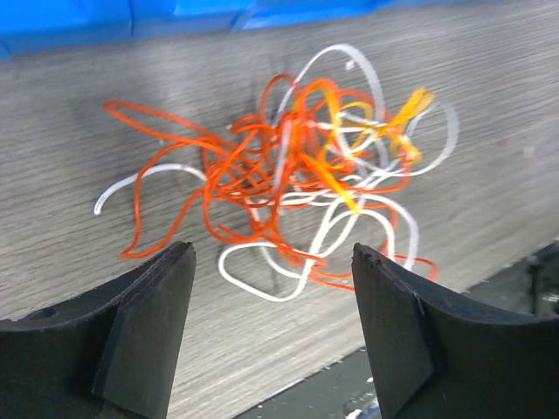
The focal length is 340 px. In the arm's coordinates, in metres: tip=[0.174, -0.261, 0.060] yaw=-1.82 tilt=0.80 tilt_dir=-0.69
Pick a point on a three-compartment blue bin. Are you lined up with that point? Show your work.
Three-compartment blue bin: at (33, 25)
Spot straight below the gripper: (240, 231)
Offset right in the picture ≈ -0.077 m
Offset up in the picture ≈ 0.077 m
Picture right, in the arm's axes = (cos(yaw), sin(yaw)) = (cos(-1.82), sin(-1.82)) = (-0.247, -0.969)
Picture up, in the arm's axes = (-sin(yaw), cos(yaw)) = (0.969, -0.247)
Move = offset right * picture right + offset up * picture up = -0.077 * (-0.247, -0.969) + 0.077 * (0.969, -0.247) = (0.094, 0.056) m
New position = tip + move = (0.174, -0.261) + (0.094, 0.056) = (0.268, -0.205) m
Length of the move = sqrt(0.094^2 + 0.056^2) = 0.109 m
Lined up (within 0.02 m)? 0.109 >= 0.02, so no
